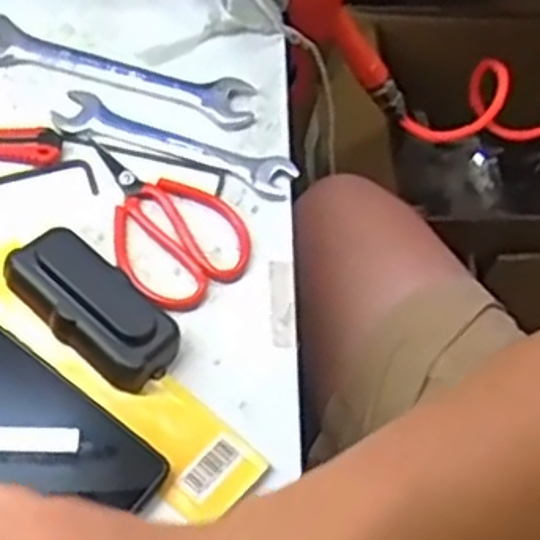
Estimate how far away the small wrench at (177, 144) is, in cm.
58.8
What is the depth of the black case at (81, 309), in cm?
52.3
